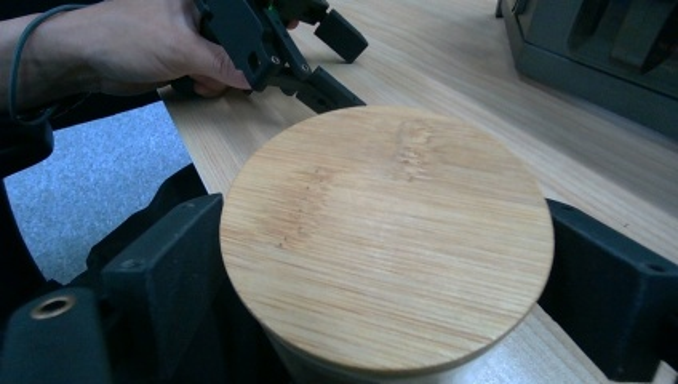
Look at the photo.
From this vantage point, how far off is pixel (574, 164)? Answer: It's 17.0 centimeters away.
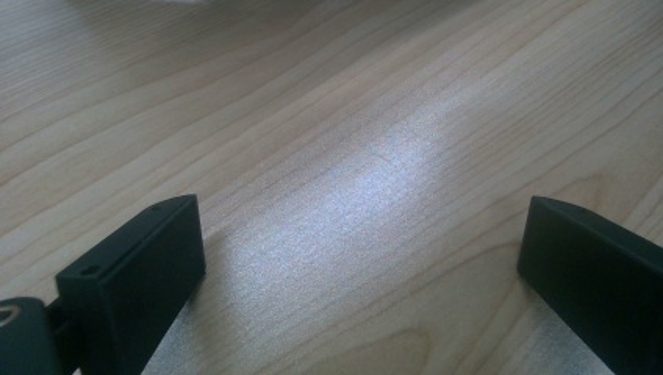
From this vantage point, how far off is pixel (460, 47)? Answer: It's 18.3 centimeters away.
